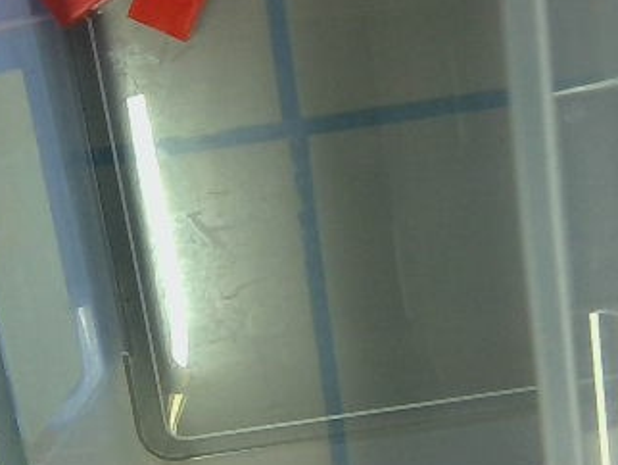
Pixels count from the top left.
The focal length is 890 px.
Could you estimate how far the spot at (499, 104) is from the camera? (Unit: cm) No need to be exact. approx. 47 cm
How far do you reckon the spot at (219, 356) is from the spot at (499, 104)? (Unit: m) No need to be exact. approx. 0.20 m
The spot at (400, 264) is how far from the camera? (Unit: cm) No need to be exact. approx. 49 cm
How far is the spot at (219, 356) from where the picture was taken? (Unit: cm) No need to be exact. approx. 50 cm
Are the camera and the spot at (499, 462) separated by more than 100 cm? no
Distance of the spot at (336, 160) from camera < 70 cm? yes
